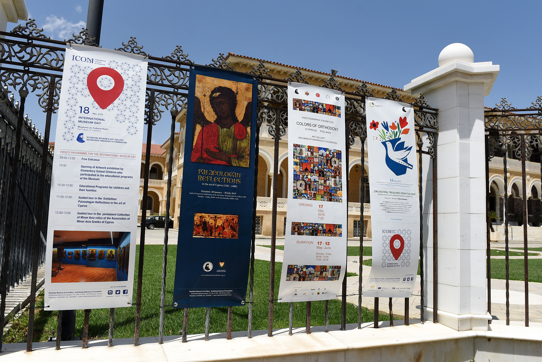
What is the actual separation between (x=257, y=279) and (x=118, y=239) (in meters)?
5.14

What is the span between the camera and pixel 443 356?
3.69 m

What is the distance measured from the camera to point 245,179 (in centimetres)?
335

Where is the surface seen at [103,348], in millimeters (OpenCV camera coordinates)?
(-1379, 1378, 2949)

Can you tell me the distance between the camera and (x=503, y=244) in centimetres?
2261

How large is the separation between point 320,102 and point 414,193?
1.50 m

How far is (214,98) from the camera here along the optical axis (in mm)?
3314

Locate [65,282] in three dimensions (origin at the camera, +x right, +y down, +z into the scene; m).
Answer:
(-1.60, 0.79, 2.80)

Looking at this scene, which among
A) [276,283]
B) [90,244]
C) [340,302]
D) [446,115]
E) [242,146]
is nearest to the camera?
[90,244]

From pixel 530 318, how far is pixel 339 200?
12.6ft

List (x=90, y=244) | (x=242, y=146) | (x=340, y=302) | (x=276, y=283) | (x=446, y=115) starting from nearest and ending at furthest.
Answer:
(x=90, y=244)
(x=242, y=146)
(x=446, y=115)
(x=340, y=302)
(x=276, y=283)

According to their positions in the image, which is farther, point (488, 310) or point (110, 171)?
point (488, 310)

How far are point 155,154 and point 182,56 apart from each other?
38100 millimetres

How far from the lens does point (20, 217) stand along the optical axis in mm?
5512

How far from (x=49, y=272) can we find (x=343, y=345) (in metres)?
2.56

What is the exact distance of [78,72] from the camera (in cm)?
293

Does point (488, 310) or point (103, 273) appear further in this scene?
point (488, 310)

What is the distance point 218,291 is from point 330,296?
1.16 metres

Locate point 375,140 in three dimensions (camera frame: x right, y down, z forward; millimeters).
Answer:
(1131, -435, 3896)

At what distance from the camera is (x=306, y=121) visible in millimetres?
3588

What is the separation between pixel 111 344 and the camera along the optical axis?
9.81 ft

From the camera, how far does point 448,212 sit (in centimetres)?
410

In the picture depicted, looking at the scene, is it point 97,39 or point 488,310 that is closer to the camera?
point 97,39
